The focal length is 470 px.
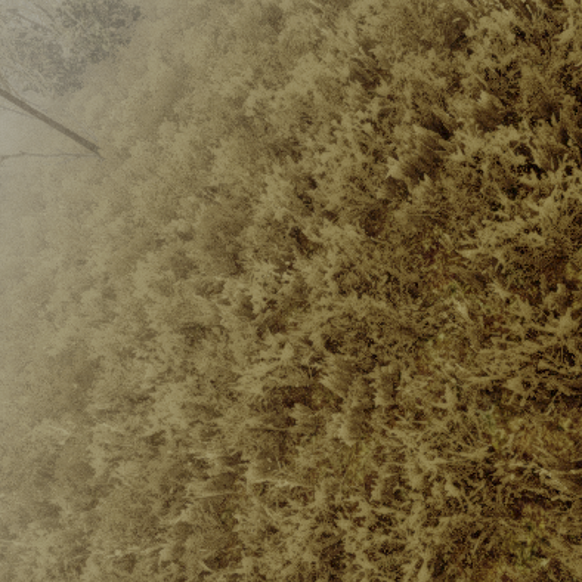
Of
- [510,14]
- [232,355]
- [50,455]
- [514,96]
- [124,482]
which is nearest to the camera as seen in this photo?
[510,14]

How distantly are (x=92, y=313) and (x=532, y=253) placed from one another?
6154 mm

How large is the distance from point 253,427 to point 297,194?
2.34 m

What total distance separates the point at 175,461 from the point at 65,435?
232 centimetres

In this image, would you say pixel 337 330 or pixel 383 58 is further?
pixel 383 58

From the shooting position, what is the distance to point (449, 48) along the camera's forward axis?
429cm

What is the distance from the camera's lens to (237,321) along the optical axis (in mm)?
4736

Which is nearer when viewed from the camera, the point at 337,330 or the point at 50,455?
the point at 337,330

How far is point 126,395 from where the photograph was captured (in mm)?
5717

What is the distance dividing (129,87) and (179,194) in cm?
574

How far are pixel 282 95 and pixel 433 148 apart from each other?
1.89 meters

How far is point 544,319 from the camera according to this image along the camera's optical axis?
2832mm

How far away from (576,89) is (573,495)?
269cm

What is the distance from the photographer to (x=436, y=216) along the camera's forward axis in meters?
3.75

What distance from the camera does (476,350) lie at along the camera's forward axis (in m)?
2.93

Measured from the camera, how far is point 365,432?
3.58 m

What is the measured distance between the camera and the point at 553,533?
8.28 ft

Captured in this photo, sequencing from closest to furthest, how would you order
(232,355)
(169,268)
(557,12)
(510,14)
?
(557,12)
(510,14)
(232,355)
(169,268)

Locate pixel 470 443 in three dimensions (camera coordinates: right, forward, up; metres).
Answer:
(1.06, 2.81, -0.88)

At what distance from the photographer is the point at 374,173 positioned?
4.11 meters

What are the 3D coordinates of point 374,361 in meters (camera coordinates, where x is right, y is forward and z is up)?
(0.65, 3.66, -0.52)

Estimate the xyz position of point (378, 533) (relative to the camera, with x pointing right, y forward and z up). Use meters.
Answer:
(0.54, 2.95, -1.42)
